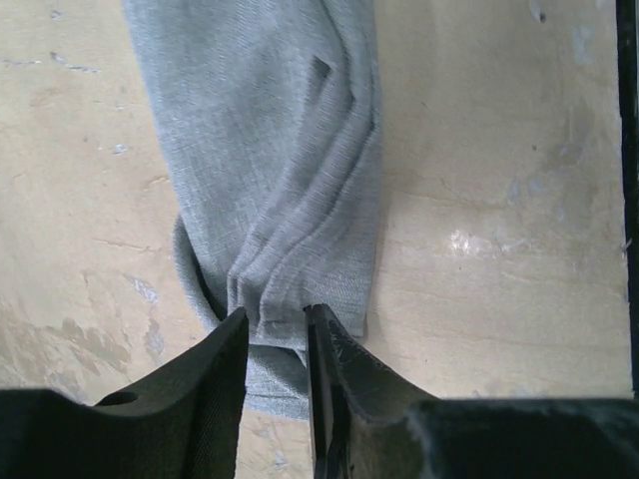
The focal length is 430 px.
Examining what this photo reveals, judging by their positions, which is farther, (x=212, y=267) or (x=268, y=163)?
(x=212, y=267)

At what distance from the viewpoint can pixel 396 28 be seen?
0.169 metres

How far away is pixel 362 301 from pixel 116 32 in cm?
17.8

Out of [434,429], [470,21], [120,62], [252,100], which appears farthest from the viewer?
[120,62]

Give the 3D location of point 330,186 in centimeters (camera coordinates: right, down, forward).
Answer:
(0.5, -2.3, 18.8)

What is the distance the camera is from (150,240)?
245 millimetres

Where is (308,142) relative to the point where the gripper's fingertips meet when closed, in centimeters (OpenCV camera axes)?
(0.7, -6.8, 3.6)

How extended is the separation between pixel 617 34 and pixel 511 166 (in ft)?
0.178

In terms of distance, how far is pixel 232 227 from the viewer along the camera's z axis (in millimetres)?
213

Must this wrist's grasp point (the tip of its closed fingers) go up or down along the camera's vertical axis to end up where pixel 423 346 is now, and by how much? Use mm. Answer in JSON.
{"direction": "down", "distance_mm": 28}

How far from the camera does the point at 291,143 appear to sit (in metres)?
0.190

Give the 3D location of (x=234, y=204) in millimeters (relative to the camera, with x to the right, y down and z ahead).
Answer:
(-42, -17, 208)

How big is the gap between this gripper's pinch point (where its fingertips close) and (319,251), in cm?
5.6

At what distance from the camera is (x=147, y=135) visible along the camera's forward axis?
0.220 m

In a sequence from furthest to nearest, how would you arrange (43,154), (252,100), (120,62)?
(43,154) > (120,62) > (252,100)

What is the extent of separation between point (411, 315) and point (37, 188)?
0.234 metres

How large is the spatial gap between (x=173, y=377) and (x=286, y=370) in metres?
0.130

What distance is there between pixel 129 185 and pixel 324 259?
0.395 feet

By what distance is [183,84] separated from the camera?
18.7 centimetres

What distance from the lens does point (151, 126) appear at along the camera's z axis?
0.217m

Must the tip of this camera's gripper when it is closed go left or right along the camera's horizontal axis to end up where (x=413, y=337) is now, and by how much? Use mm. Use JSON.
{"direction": "right", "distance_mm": 60}

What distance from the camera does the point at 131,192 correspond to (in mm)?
236

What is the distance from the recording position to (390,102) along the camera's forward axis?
18.0 centimetres

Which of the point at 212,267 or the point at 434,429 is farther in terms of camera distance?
the point at 212,267

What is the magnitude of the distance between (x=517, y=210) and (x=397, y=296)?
67mm

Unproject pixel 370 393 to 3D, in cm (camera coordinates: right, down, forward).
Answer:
(0.9, 2.8, 7.9)

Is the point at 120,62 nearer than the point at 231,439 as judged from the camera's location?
No
